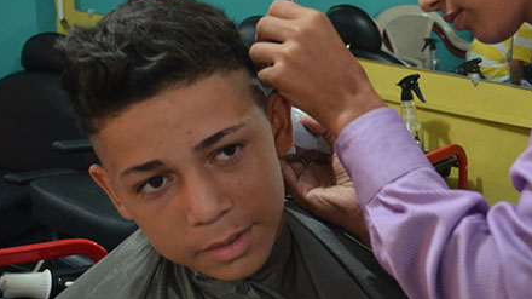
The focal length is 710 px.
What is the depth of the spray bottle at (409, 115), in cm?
269.3
